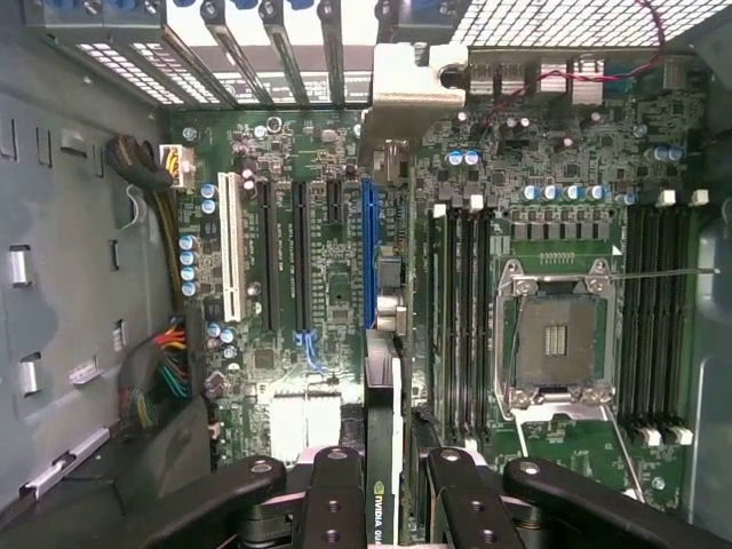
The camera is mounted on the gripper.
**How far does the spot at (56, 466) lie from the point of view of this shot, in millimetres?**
165

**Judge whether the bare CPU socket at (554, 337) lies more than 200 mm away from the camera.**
yes

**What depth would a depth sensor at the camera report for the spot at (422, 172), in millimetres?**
269

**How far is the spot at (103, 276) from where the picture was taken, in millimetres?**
203

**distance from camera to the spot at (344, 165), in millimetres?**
268

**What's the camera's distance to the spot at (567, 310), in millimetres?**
279

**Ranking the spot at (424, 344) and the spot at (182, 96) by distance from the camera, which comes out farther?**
spot at (424, 344)

